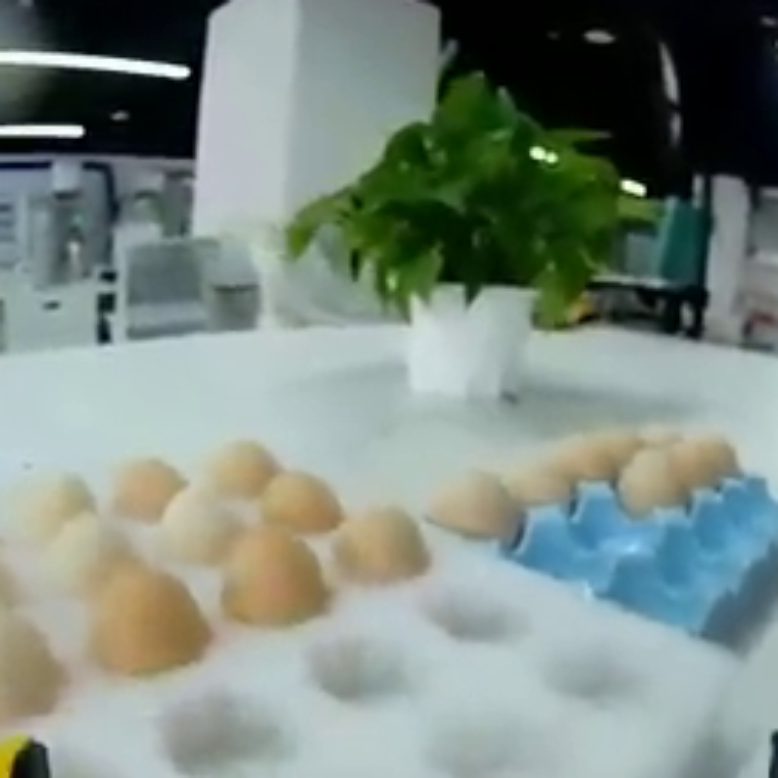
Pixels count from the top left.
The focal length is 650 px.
the brown egg at pixel (x=271, y=589) - width (m):
0.03
the potted plant/the blue egg tray closer to camera:
blue egg tray
range to the brown egg at pixel (x=271, y=589) (m):
0.22
